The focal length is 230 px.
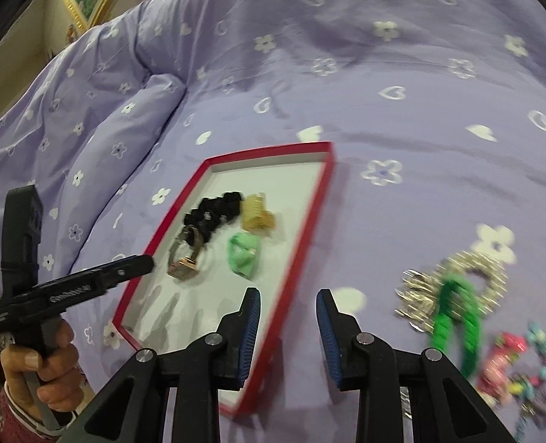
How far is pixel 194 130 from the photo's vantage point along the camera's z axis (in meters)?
0.50

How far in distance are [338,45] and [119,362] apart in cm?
58.7

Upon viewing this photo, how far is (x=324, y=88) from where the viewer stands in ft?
1.13

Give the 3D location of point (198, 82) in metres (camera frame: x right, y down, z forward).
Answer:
(-0.213, -0.394, 0.552)

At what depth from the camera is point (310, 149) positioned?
278 mm

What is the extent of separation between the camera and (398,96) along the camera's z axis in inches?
10.40

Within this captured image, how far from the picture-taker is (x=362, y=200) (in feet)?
0.72

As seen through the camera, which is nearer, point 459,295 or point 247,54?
point 459,295

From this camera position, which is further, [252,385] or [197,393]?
[252,385]

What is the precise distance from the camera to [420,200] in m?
0.19

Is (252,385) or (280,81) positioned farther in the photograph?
(280,81)

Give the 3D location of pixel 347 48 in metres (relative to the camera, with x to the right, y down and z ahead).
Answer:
(0.126, -0.309, 0.314)

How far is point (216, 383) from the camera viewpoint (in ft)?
0.20

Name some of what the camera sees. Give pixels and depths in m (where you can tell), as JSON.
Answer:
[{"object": "mint green hair tie", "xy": [244, 255]}, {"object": "bright green hair tie", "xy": [455, 316]}, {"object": "gold watch", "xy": [185, 267], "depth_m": 0.240}, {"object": "black scrunchie", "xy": [215, 214], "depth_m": 0.278}, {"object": "red-rimmed white tray", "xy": [299, 255], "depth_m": 0.189}]

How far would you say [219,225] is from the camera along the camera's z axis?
0.29m

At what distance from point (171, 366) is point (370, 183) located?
23.5 cm

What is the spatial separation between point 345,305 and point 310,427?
97 millimetres

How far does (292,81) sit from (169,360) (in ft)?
1.46
